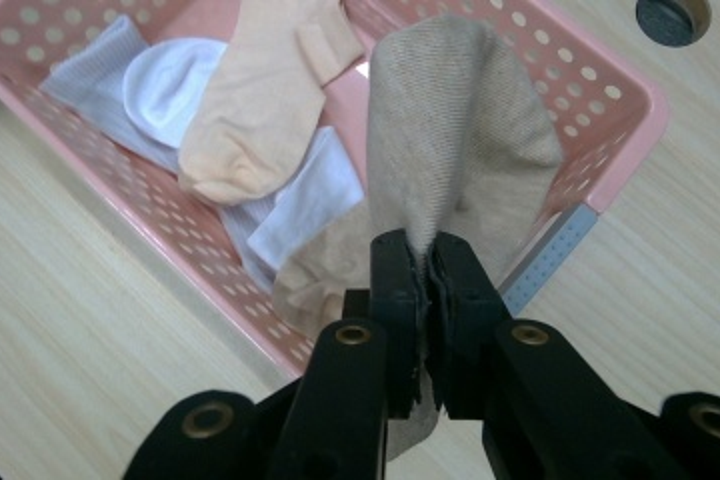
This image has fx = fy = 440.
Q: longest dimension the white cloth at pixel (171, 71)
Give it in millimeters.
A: 68
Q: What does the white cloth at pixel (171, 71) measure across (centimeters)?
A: 4.7
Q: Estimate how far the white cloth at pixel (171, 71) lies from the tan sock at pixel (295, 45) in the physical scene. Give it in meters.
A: 0.083
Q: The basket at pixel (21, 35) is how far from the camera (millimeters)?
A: 234
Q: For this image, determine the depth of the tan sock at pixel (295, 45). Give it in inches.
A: 11.3
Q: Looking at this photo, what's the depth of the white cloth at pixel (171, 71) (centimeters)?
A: 28.4
